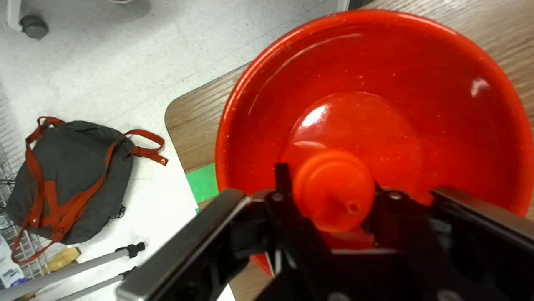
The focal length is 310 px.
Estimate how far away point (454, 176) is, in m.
0.184
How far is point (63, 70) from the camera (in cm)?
107.8
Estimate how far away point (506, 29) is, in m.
0.198
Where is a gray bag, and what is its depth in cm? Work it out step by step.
Location: (77, 167)
Edge pixels: (67, 244), (104, 126)
Size in pixels = √((104 − 67)² + (244 − 126)²) = 124 px
Physical size ≈ 39.4 cm
Distance = focal length × physical size ÷ size in pixels = 310 × 39.4 ÷ 124 = 98.5 cm
